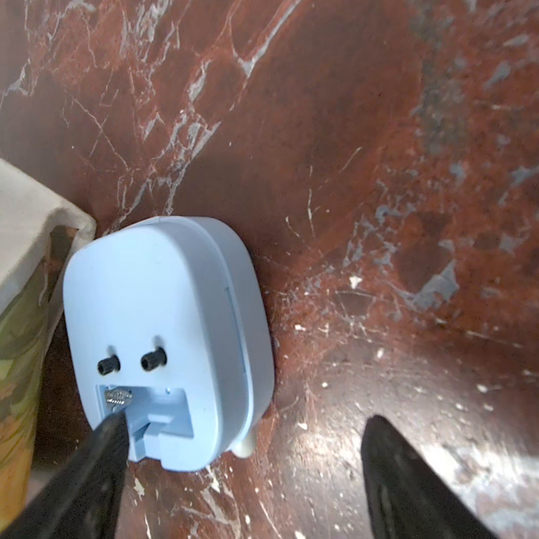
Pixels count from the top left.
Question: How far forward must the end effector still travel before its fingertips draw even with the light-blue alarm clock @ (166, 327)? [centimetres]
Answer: 3.6 cm.

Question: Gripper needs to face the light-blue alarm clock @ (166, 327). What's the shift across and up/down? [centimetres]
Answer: Translate 2.8 cm to the left and 0.1 cm up.

